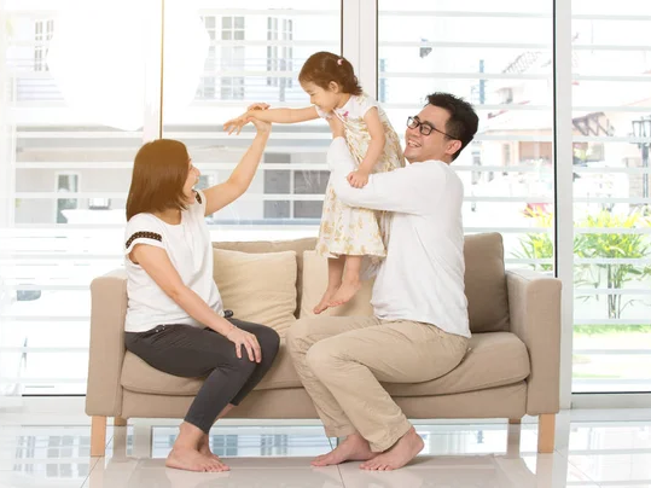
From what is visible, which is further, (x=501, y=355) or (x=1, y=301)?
(x=1, y=301)

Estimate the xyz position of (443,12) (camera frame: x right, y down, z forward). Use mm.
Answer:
(549, -1073, 4395)

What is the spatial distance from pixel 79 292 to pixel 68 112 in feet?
2.73

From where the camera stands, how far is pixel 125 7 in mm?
4351

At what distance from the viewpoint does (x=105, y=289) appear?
3.31m

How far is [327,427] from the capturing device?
10.6 feet

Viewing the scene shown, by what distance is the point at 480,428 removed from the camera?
13.1ft

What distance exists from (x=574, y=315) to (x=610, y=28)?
1.37 meters

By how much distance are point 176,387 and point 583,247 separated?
2.20 meters

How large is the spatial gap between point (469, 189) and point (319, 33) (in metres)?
1.01

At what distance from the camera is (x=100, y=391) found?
10.8 feet

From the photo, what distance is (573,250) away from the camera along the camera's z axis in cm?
442

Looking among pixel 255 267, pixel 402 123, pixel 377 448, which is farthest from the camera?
pixel 402 123

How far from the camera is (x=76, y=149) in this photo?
4.38 m

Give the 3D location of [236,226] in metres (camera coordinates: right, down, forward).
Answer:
(-0.42, -0.08, 4.41)

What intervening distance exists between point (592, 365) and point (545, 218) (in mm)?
771

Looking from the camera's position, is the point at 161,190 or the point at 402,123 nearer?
the point at 161,190

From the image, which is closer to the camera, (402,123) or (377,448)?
(377,448)

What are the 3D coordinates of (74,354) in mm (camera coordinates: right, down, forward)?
(-1173, 516, 4421)

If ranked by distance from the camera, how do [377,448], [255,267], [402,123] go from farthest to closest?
[402,123], [255,267], [377,448]

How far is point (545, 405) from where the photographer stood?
3344 millimetres

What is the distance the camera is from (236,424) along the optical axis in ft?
13.3

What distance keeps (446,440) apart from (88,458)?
53.7 inches
